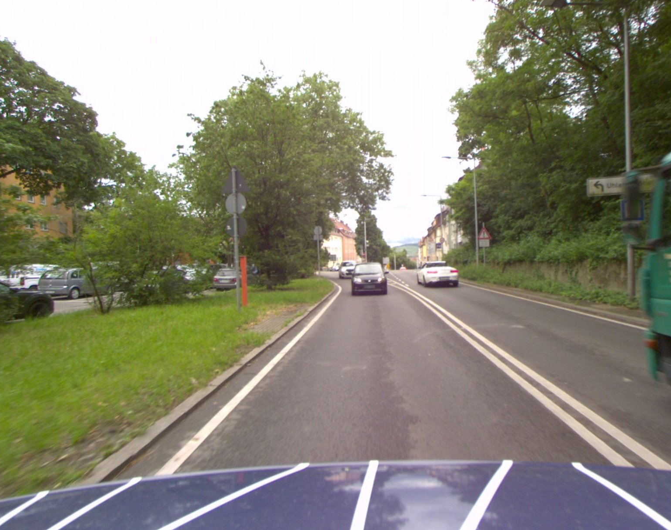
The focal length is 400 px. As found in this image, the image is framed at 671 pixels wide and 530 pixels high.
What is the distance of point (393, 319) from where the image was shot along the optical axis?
10560mm

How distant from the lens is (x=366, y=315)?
11.9 metres

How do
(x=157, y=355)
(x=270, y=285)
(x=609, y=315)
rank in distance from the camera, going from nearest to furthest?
(x=157, y=355) → (x=609, y=315) → (x=270, y=285)

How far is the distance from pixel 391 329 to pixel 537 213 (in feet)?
65.6

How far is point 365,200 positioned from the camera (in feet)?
114

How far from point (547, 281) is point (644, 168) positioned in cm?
506

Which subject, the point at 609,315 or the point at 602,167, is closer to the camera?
the point at 609,315

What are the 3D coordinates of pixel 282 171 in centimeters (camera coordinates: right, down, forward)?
(-235, -442, 1913)

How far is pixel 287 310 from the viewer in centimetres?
1321

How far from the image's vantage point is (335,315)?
12.3 m

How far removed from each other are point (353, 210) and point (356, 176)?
6.59 m

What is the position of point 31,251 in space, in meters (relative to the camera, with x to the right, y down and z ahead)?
(-6.35, -0.30, 9.16)

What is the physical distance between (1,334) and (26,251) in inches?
103

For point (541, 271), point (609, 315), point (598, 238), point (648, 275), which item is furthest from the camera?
point (541, 271)

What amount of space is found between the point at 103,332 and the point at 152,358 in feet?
9.27

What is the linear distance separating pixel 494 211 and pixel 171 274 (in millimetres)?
22877

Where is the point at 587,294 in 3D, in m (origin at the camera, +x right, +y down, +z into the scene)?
(8.19, 0.94, 11.95)

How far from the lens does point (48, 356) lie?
7.36 m

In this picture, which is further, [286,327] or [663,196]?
[663,196]

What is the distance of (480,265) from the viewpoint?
2366cm

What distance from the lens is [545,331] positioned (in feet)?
26.1

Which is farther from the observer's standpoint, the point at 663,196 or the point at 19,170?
the point at 19,170

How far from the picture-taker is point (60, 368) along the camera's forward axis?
21.2 ft
